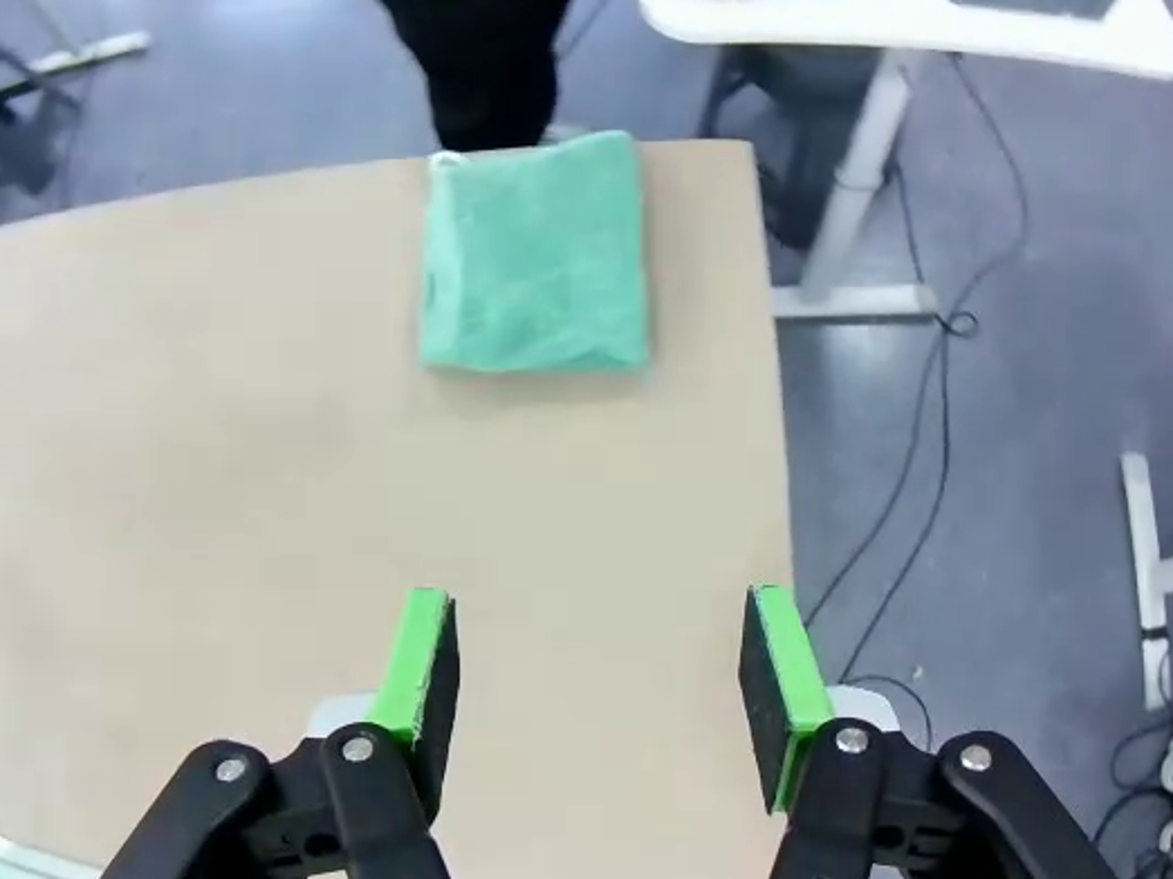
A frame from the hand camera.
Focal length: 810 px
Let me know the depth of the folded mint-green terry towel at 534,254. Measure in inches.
Estimated at 23.4in.
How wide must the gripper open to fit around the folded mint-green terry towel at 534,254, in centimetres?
Probably around 16.7cm.
